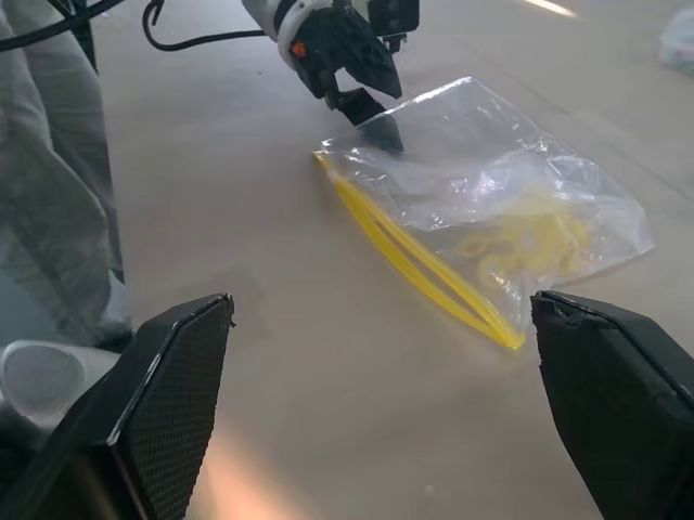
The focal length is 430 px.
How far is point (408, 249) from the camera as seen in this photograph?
10.53 inches

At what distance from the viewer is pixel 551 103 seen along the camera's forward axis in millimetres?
407

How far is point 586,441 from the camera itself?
0.08 meters

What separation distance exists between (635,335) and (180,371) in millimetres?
75

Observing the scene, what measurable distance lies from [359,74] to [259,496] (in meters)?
0.27

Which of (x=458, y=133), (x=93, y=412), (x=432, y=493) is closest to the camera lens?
(x=93, y=412)

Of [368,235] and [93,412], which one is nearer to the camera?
[93,412]

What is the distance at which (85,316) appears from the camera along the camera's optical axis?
0.89 metres

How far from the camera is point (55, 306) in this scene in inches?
34.04

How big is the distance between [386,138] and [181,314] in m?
0.29

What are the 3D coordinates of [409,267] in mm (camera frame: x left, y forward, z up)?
(-41, 261, -4)

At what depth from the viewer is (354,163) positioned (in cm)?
33.2

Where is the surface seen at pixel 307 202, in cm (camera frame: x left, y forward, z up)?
(2.5, 31.5, 4.3)

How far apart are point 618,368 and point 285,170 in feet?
0.99

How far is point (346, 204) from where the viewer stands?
0.30 meters

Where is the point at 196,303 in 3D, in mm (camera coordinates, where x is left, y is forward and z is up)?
(31, 93, -9)

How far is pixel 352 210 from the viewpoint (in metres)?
0.30

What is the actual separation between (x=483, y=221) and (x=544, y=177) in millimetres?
72

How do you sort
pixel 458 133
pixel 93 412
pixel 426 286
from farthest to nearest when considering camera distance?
pixel 458 133 > pixel 426 286 > pixel 93 412

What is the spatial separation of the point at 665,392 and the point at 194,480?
7.8cm

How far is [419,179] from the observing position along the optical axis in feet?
1.04

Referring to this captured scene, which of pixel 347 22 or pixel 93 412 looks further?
pixel 347 22
